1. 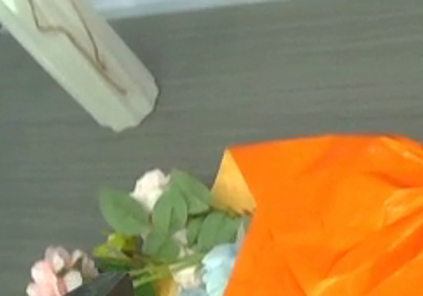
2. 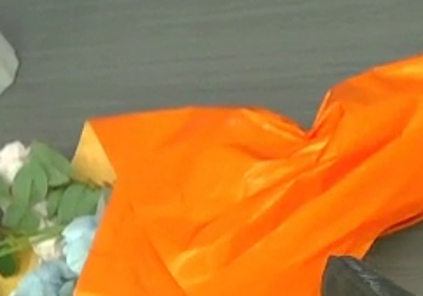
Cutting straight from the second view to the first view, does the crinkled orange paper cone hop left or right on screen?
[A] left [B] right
[B]
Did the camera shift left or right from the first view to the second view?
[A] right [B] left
[A]
